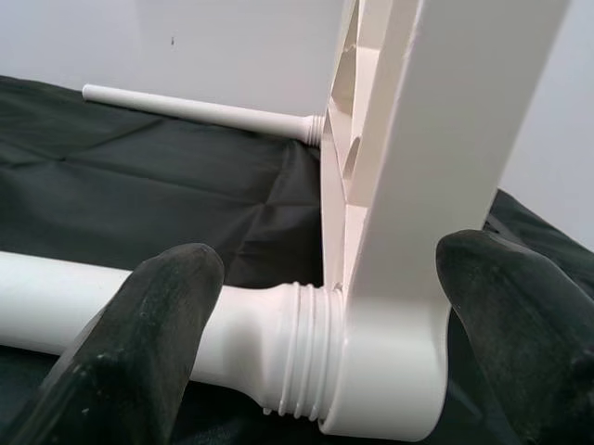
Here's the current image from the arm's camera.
Weighing the spot at (185, 196) against the spot at (154, 349) for camera distance, the nearer is the spot at (154, 349).
The spot at (546, 353) lies at roughly 6.1 cm from the camera.
The spot at (463, 78) lies at roughly 10.1 cm from the camera.
The camera is separated from the spot at (480, 23) by 9.6 cm.
The real-world distance between the spot at (553, 421) and the spot at (154, 349) is approximately 6.6 cm.
